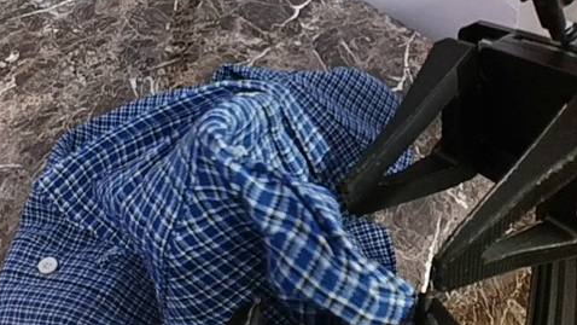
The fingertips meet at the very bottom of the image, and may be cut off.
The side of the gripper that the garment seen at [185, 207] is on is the left.
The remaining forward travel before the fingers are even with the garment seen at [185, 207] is 2 in.
